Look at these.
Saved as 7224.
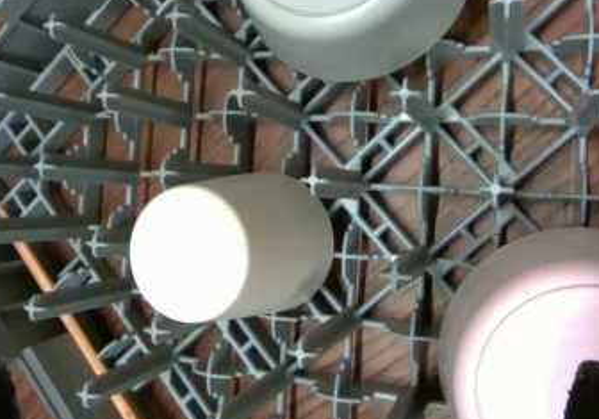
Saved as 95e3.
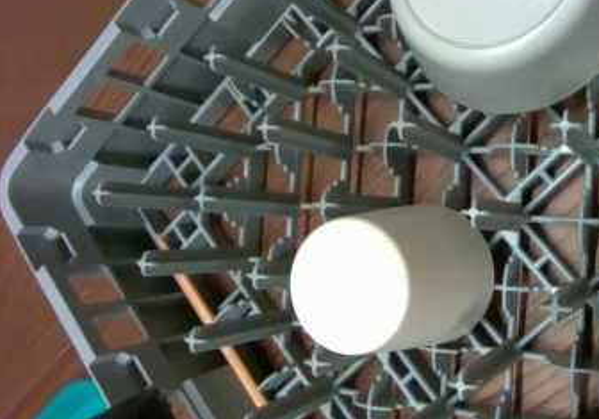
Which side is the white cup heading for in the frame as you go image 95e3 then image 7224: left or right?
left
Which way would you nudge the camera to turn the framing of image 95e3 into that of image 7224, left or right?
right
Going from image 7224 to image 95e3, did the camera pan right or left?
left
